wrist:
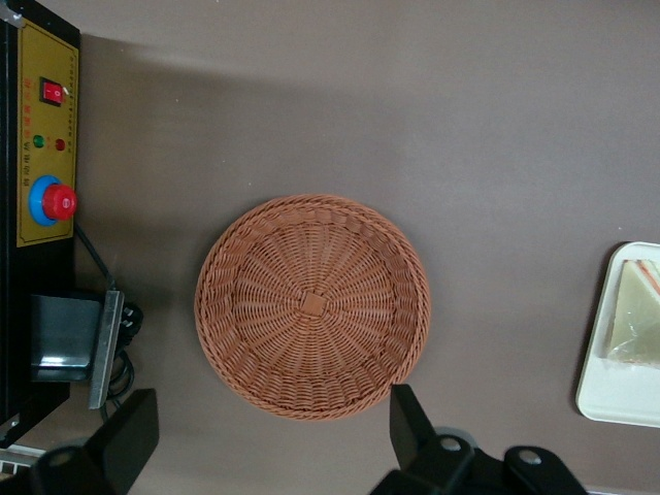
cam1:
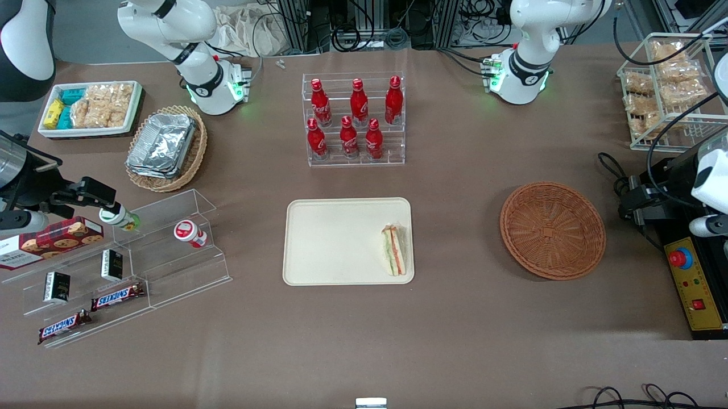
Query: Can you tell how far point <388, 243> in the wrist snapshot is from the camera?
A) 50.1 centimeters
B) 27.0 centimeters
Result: A
